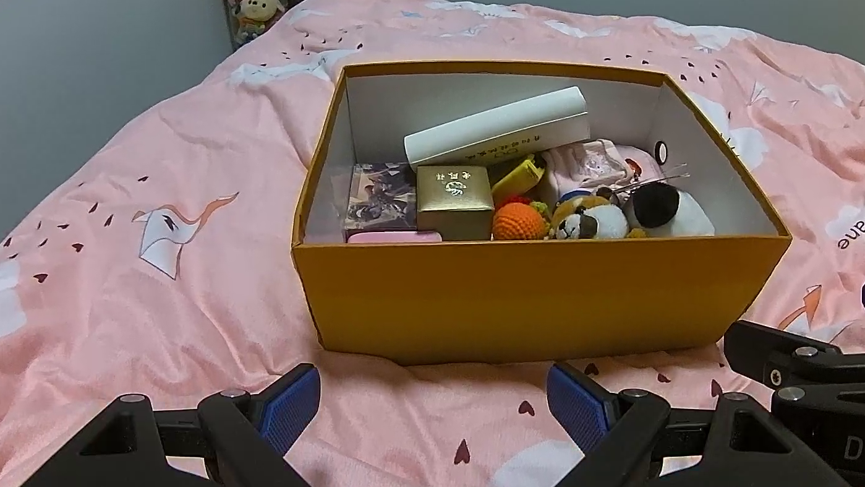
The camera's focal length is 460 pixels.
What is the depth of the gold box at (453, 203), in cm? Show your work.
Real size: about 5.3 cm
Opposite edges: (416, 203), (493, 203)
Size in pixels = 493 - 416 = 77 px
Distance from the camera = focal length * real size / size in pixels = 460 * 5.3 / 77 = 31.7 cm
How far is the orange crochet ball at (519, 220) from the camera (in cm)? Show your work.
Real size: about 3.5 cm
Opposite edges: (492, 222), (544, 220)
Size in pixels = sqrt((544 - 492)^2 + (222 - 220)^2) = 52 px
Distance from the camera = focal length * real size / size in pixels = 460 * 3.5 / 52 = 31.0 cm
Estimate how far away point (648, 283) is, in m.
0.209
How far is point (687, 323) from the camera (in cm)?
23.3
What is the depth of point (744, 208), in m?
0.233
